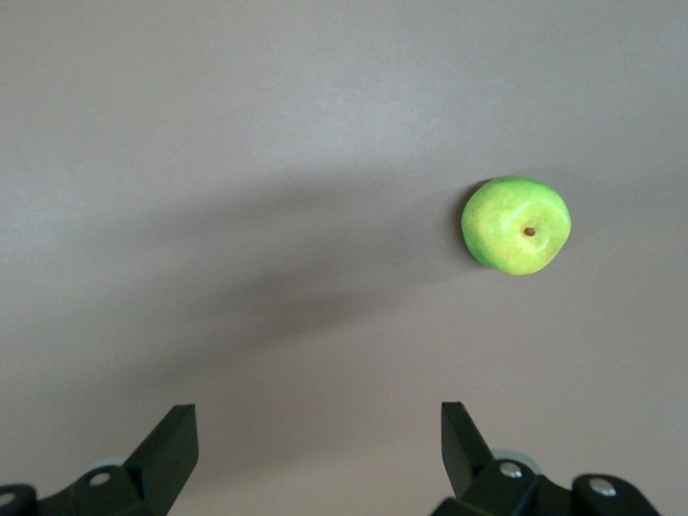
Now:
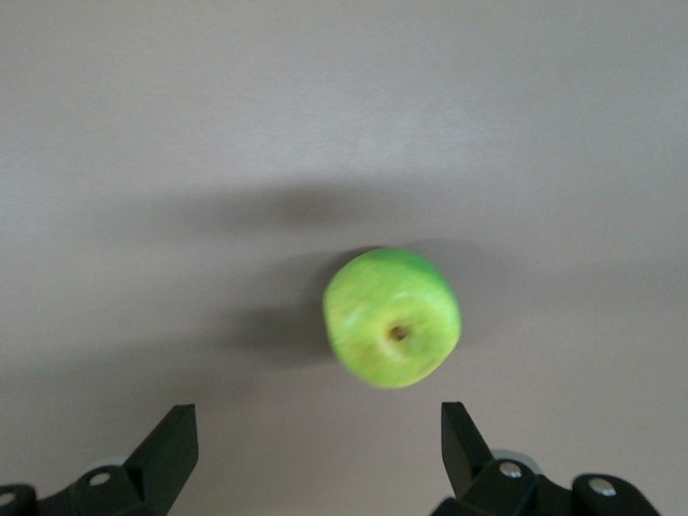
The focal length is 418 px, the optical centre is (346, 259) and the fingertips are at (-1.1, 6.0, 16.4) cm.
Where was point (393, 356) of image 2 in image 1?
[529, 247]
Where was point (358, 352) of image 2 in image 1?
[505, 247]
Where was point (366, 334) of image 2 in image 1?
[509, 234]
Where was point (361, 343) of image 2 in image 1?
[507, 240]
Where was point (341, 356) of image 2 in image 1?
[492, 252]
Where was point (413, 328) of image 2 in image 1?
[540, 225]
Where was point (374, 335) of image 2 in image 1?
[514, 234]
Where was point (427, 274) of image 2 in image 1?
[545, 186]
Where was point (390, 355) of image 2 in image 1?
[527, 247]
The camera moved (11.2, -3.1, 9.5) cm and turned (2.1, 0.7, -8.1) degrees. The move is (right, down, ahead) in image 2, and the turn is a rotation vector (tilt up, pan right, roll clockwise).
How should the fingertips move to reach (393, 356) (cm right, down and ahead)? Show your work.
Match in image 1: (529, 247)
Lens distortion: small
With the camera's turn undone = (529, 247) rotated by (-2.1, -0.7, 8.1) degrees = (522, 288)
Shift in x = 522 - 393 = 129 px
Pixels from centre = 522 - 346 = 176 px
Depth = (focal length * move right - pixels from centre * move ahead) / shift = (418 * 11.2 - 176 * 9.5) / 129 = (4681.6 - 1672) / 129 = 3009.6 / 129 = 23.3 cm
Right of the camera = (x - centre x) * depth / focal length = (393 - 346) * 23.3 / 418 = 2.6 cm
Down from the camera = (y - centre y) * depth / focal length = (356 - 259) * 23.3 / 418 = 5.4 cm
Offset = (right, down, depth) - fingertips = (2.6, 5.4, 23.3) - (-1.1, 6.0, 16.4) = (3.7, -0.6, 6.9) cm
Between the fingers? no
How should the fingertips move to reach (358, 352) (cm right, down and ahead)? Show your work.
Match in image 1: (505, 247)
Lens distortion: small
With the camera's turn undone = (505, 247) rotated by (-2.1, -0.7, 8.1) degrees = (498, 284)
Shift in x = 498 - 358 = 140 px
Pixels from centre = 498 - 346 = 152 px
Depth = (focal length * move right - pixels from centre * move ahead) / shift = (418 * 11.2 - 152 * 9.5) / 140 = (4681.6 - 1444) / 140 = 3237.6 / 140 = 23.1 cm
Right of the camera = (x - centre x) * depth / focal length = (358 - 346) * 23.1 / 418 = 0.7 cm
Down from the camera = (y - centre y) * depth / focal length = (352 - 259) * 23.1 / 418 = 5.1 cm
Offset = (right, down, depth) - fingertips = (0.7, 5.1, 23.1) - (-1.1, 6.0, 16.4) = (1.8, -0.9, 6.7) cm
Between the fingers? no
